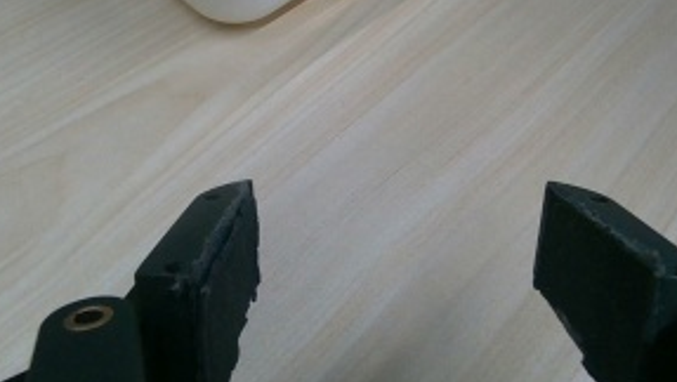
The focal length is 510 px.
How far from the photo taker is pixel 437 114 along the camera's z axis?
0.190 meters

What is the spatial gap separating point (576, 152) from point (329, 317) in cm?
10.6

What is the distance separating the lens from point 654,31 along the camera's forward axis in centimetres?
21.1

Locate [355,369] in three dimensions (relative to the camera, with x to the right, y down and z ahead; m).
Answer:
(0.005, 0.050, 0.145)

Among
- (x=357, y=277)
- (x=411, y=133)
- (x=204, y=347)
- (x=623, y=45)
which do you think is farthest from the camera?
(x=623, y=45)

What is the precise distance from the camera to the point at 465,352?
0.147 m

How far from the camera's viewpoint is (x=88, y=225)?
0.169m

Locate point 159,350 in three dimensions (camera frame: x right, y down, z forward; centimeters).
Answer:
(-2.4, 2.2, 7.0)

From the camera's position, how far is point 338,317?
0.152m

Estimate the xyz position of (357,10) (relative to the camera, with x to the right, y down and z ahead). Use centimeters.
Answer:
(0.8, -7.7, 21.9)

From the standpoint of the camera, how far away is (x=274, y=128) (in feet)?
0.615

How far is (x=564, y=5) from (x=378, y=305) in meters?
0.158

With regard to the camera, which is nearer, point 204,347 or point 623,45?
point 204,347

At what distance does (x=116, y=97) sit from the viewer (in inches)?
7.70

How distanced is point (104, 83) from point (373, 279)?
129 mm

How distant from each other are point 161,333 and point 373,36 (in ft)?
0.550

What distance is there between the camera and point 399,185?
0.573 ft

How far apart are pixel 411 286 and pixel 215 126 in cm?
9.1

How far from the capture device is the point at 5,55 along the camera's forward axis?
0.680 ft

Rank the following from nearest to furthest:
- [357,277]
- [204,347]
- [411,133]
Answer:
[204,347]
[357,277]
[411,133]

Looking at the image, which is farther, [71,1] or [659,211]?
[71,1]

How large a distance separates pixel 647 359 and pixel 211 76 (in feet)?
0.570

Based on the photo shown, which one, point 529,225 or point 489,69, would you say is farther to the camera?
point 489,69
